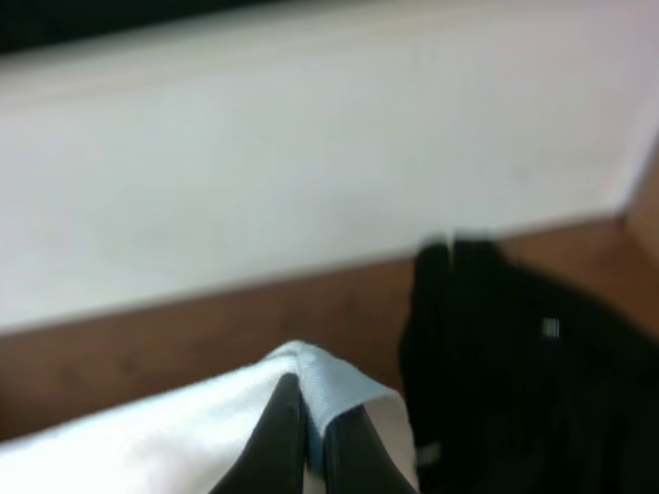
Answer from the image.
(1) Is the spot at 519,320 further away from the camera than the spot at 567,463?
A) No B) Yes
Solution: B)
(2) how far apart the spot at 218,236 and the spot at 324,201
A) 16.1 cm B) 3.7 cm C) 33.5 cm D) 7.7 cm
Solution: A)
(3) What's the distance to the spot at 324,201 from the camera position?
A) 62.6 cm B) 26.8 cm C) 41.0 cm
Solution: A)
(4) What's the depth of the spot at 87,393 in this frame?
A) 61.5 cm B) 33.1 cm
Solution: A)
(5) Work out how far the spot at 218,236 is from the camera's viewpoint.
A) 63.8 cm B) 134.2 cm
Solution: A)
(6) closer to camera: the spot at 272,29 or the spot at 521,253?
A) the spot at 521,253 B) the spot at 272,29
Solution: B)
